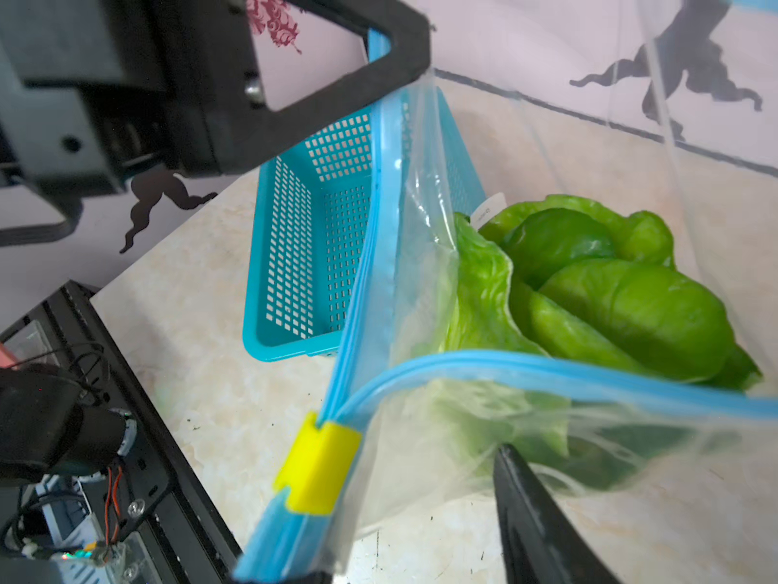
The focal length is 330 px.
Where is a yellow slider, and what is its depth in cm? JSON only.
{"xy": [318, 467], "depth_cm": 7.2}
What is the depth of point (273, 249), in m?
0.382
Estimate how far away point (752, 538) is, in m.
0.262
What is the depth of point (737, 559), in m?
0.257
